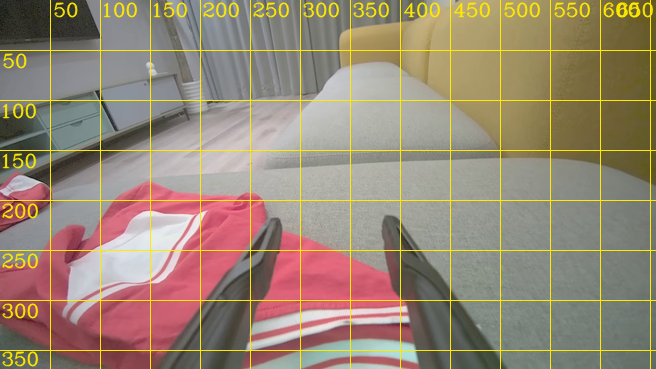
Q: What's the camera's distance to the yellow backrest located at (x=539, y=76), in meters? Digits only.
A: 0.46
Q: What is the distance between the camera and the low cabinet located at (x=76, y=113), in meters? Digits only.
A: 1.71
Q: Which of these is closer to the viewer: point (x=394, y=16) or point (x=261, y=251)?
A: point (x=261, y=251)
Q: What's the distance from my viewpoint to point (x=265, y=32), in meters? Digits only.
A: 3.22
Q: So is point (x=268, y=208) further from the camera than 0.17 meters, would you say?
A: Yep.
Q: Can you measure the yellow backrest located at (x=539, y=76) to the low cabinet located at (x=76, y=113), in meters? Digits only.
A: 2.55
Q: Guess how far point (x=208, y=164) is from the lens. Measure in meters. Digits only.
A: 1.56
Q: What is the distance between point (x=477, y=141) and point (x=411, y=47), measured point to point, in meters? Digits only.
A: 1.67
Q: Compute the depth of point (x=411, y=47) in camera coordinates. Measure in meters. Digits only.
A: 1.83
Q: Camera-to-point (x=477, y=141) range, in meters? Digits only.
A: 0.54
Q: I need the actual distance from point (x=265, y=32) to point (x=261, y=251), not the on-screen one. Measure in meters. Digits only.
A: 3.94
